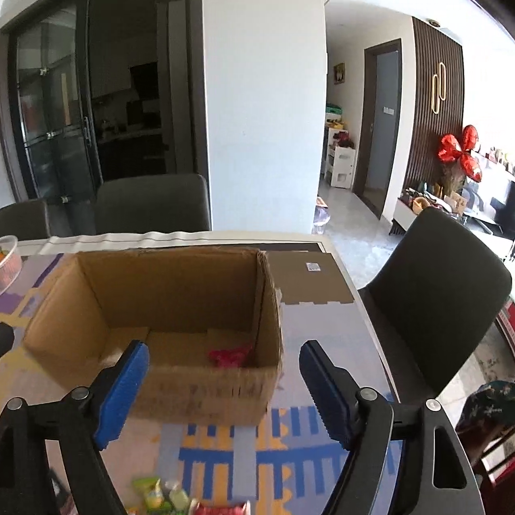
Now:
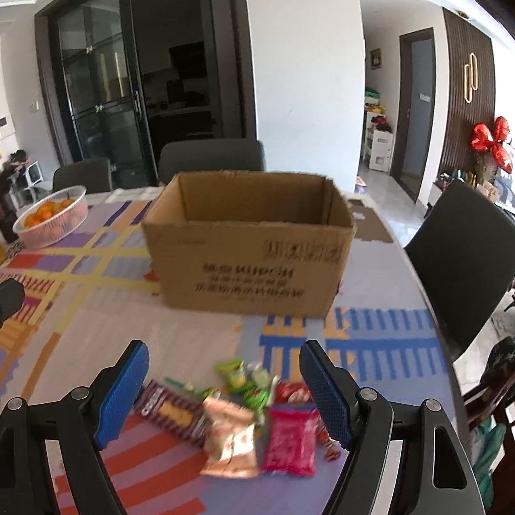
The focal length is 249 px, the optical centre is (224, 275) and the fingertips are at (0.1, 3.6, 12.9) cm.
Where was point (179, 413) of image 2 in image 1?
out of view
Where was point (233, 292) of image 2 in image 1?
[149, 403]
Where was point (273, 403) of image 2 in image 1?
out of view
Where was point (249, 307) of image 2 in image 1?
[166, 417]
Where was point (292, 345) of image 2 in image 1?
[216, 460]
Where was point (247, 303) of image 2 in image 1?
[164, 414]
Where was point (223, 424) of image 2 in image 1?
out of view
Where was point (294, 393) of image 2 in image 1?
out of view
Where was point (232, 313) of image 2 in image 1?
[150, 419]
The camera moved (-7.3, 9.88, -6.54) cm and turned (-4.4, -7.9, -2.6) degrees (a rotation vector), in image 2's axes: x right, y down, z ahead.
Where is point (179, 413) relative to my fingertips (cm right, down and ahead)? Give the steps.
In image 1: out of view, so can't triangulate
Estimated depth ≈ 23.4 cm
Right of the camera ≈ -4.8 cm
Down from the camera ≈ 14.9 cm
Offset = (right, down, depth) − fingertips = (-4.8, 14.9, 23.4) − (0.1, 3.6, 12.9) = (-4.9, 11.3, 10.5) cm
Would closing now pinch that exact spot? no
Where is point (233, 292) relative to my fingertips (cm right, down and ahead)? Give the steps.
In image 1: (149, 403)
Lens distortion: too large to triangulate
Estimated depth ≈ 31.1 cm
Right of the camera = (x − centre x) × depth ÷ focal length = (233 − 224) × 31.1 ÷ 249 = 1.1 cm
Down from the camera = (y − centre y) × depth ÷ focal length = (292 − 275) × 31.1 ÷ 249 = 2.1 cm
Offset = (right, down, depth) − fingertips = (1.1, 2.1, 31.1) − (0.1, 3.6, 12.9) = (1.0, -1.5, 18.2) cm
Would closing now pinch that exact spot? no
